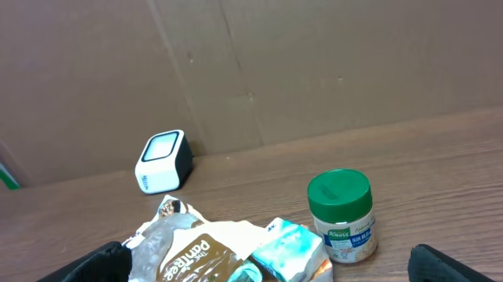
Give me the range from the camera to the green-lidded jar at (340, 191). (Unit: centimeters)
28.1 cm

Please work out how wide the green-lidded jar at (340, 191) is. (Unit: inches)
2.3 in

